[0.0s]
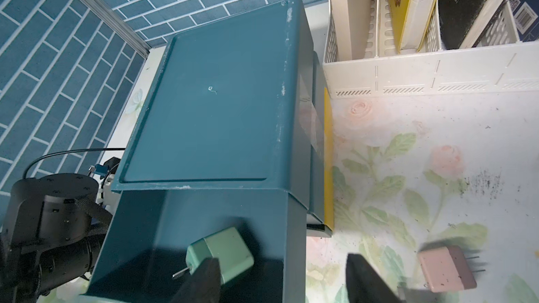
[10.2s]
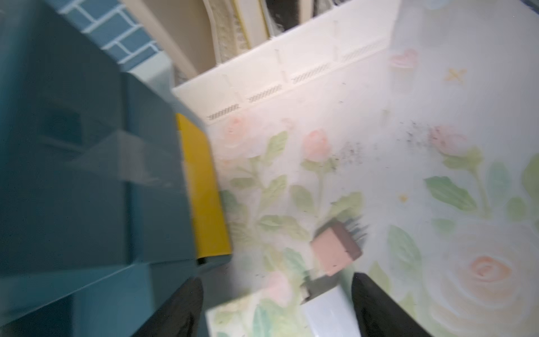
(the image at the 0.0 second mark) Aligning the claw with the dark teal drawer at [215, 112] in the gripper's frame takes 6 centimeters left and 0 centimeters up.
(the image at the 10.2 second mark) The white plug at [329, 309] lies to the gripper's right.
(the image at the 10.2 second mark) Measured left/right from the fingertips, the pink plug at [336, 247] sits 7 centimeters right.
